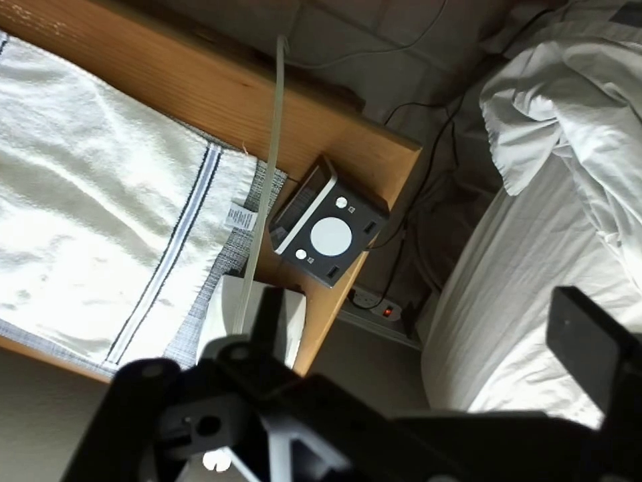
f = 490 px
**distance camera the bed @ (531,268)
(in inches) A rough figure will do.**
About 25 in

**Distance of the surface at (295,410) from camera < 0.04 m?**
Nope

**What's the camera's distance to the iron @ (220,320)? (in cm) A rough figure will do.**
About 49 cm

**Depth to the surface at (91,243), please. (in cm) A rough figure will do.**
About 54 cm

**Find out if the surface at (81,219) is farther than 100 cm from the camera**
Nope

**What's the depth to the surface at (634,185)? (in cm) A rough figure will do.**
About 50 cm

